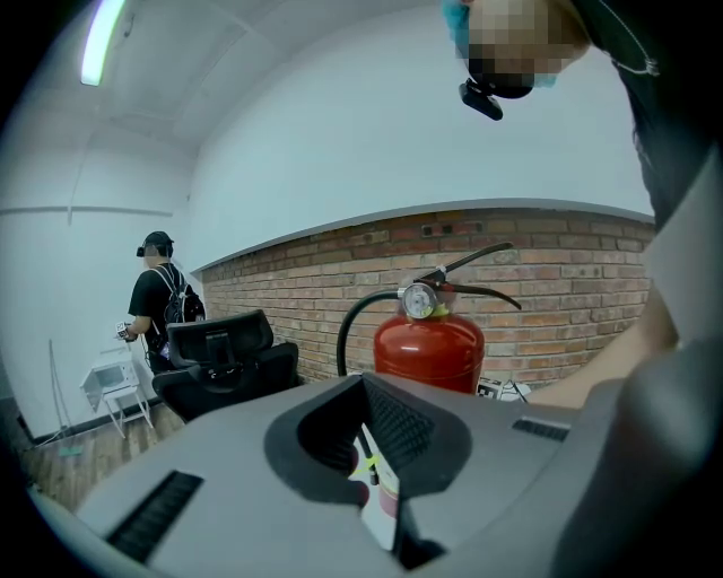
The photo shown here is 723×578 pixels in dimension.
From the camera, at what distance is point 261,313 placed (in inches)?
19.73

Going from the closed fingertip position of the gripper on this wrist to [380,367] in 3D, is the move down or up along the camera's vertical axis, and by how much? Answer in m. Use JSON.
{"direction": "down", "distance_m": 0.030}

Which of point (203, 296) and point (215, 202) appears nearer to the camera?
point (215, 202)

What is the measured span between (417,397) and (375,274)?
2.168 feet

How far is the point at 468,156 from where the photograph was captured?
400 mm

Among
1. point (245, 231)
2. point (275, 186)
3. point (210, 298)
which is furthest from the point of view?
point (210, 298)

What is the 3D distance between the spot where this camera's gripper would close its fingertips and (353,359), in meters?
0.76

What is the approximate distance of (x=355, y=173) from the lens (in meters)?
0.56

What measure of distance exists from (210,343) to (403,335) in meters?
0.47

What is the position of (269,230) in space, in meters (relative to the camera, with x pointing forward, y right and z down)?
(0.767, -0.452, -0.301)

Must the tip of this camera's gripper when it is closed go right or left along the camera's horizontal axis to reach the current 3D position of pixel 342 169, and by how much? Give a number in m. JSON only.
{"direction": "left", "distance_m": 0.074}

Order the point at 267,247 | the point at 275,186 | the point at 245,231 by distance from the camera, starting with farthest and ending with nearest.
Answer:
the point at 267,247 → the point at 245,231 → the point at 275,186

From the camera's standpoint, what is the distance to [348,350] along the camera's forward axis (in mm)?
815

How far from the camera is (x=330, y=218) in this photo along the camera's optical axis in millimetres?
619

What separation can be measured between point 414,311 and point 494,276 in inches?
22.49

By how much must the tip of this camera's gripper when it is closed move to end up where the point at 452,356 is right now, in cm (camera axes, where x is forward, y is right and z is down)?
(3.0, 7.7, 0.7)

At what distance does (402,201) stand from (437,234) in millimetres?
200

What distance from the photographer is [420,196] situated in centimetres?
48.1

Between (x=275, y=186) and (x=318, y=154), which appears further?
(x=275, y=186)

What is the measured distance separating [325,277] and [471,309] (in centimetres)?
65.7

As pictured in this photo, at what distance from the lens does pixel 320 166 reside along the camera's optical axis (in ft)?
2.00

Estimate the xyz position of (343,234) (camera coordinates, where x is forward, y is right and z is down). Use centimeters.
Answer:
(76.6, -7.5, -26.4)

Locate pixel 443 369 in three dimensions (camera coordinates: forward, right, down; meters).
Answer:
(0.140, 0.076, 0.073)

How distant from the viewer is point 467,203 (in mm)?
454

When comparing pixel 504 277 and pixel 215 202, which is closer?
pixel 504 277

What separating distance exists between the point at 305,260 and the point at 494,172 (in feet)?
2.89

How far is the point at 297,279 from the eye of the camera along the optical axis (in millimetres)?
911
